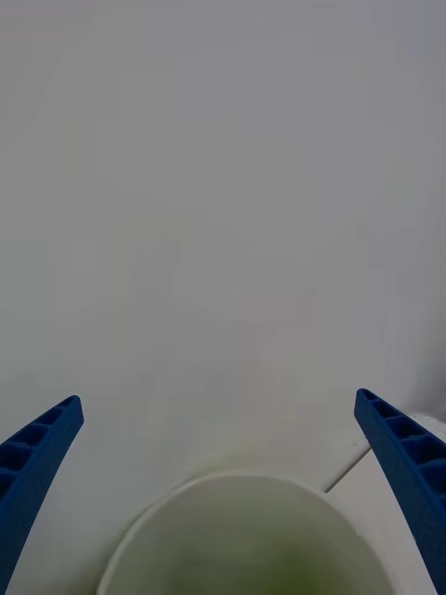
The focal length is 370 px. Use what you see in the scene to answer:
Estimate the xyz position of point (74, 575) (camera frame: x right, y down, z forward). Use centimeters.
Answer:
(-11.0, 20.7, 27.0)

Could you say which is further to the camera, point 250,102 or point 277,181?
point 277,181

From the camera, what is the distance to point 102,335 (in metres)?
0.232

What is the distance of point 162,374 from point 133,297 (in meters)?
0.064

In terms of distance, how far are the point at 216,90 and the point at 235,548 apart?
0.381m

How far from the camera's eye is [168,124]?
0.231 meters

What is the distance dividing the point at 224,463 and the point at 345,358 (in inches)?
7.74

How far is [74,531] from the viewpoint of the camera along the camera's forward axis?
0.848 feet

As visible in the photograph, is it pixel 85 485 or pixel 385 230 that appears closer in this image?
pixel 85 485

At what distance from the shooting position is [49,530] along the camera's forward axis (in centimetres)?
24.4

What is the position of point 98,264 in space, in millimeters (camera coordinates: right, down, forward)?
(-75, -21, 221)

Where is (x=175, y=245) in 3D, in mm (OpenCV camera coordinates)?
(-32, -36, 248)

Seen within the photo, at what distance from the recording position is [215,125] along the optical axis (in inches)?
9.93

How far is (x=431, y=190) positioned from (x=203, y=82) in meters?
0.356

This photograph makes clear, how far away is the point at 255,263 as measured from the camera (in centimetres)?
30.0

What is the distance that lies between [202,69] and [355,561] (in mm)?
366

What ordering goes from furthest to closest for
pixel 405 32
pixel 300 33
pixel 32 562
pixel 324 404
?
pixel 324 404 → pixel 405 32 → pixel 300 33 → pixel 32 562

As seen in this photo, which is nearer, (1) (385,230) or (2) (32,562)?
(2) (32,562)

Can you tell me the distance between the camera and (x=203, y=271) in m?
0.266

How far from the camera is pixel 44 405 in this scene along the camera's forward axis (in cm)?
21.7

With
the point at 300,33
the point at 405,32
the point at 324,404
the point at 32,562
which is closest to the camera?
the point at 32,562

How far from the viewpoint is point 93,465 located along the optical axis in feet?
0.822
